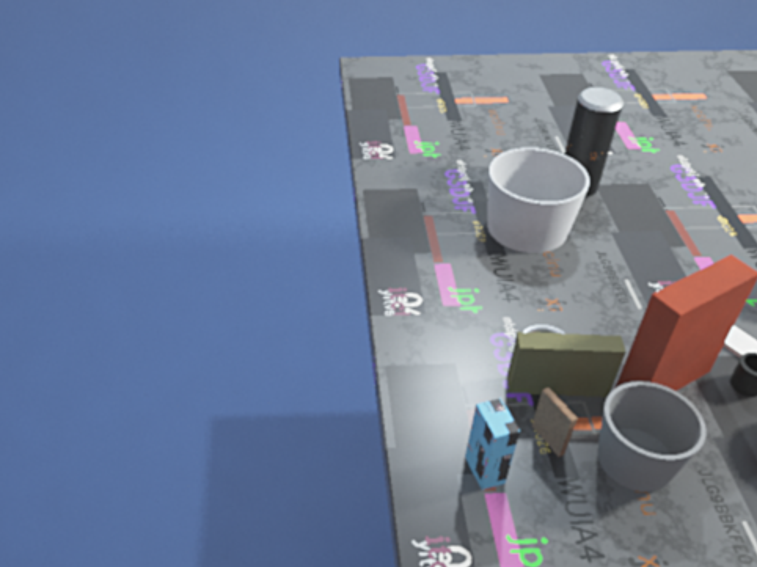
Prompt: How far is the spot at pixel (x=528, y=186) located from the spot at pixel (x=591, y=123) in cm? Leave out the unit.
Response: 10.5

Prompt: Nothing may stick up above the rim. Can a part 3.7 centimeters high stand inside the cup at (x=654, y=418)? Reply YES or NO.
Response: YES

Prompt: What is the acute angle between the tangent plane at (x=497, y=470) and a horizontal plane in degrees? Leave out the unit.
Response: 90

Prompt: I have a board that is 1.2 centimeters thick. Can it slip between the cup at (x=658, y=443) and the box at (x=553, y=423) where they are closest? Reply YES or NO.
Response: YES

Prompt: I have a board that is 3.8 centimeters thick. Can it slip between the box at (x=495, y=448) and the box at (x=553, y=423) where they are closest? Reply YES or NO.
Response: YES

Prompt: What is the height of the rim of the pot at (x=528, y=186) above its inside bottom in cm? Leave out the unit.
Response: 7.6

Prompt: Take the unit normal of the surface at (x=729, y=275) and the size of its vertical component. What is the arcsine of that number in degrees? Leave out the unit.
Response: 90

